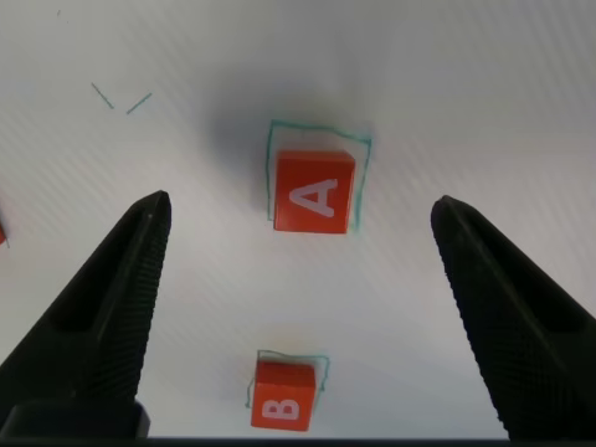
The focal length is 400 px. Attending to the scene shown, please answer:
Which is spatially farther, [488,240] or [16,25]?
[16,25]

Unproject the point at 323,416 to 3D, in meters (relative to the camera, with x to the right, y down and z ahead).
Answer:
(0.013, 0.104, 0.217)

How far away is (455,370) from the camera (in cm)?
20.7

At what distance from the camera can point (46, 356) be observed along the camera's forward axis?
67 mm

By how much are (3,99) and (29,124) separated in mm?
13

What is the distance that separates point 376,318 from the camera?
0.638 ft

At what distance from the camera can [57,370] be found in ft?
0.215

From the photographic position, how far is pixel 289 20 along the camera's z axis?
14.4 centimetres

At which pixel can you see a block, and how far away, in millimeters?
(313, 190), 153 millimeters

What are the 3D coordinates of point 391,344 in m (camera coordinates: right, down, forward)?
(0.045, 0.059, 0.200)

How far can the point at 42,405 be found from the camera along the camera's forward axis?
60 mm

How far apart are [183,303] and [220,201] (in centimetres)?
5.5

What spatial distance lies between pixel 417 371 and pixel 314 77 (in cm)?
15.1

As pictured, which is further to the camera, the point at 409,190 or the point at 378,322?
the point at 378,322

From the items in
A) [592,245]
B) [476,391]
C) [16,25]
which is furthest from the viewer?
[476,391]

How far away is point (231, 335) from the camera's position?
7.70 inches

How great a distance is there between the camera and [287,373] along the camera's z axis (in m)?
0.198

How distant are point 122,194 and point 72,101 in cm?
4.1
